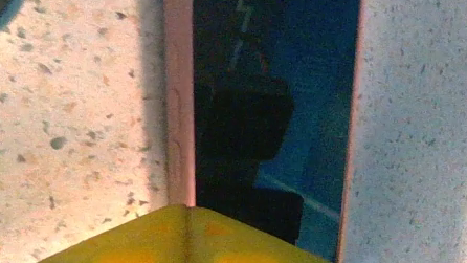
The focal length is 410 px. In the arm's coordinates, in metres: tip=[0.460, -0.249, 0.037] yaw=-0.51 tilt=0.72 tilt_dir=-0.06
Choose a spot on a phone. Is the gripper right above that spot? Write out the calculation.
Phone: at (269, 70)
Where the gripper would land: (135, 194)
Error right in the image ≈ 0.042 m
Error up in the image ≈ 0.031 m
Image right, in the arm's axes = (cos(yaw), sin(yaw)) = (cos(-0.51), sin(-0.51)) = (0.873, -0.488)
Image up, in the arm's axes = (-sin(yaw), cos(yaw)) = (0.488, 0.873)
Move = error right × image right + error up × image up = 0.042 × (0.873, -0.488) + 0.031 × (0.488, 0.873) = (0.052, 0.007) m
Goal = tip + move = (0.460, -0.249) + (0.052, 0.007) = (0.512, -0.242) m
Distance to move = √(0.052² + 0.007²) = 0.052 m
Lined up (within 0.02 m)? 0.052 ≥ 0.02, so no
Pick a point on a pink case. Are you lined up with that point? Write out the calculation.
Pink case: at (175, 91)
Where the gripper would land: (135, 194)
Error right in the image ≈ 0.008 m
Error up in the image ≈ 0.029 m
Image right, in the arm's axes = (cos(yaw), sin(yaw)) = (cos(-0.51), sin(-0.51)) = (0.873, -0.488)
Image up, in the arm's axes = (-sin(yaw), cos(yaw)) = (0.488, 0.873)
Move = error right × image right + error up × image up = 0.008 × (0.873, -0.488) + 0.029 × (0.488, 0.873) = (0.021, 0.021) m
Goal = tip + move = (0.460, -0.249) + (0.021, 0.021) = (0.481, -0.228) m
Distance to move = √(0.021² + 0.021²) = 0.030 m
Lined up (within 0.02 m)? 0.030 ≥ 0.02, so no
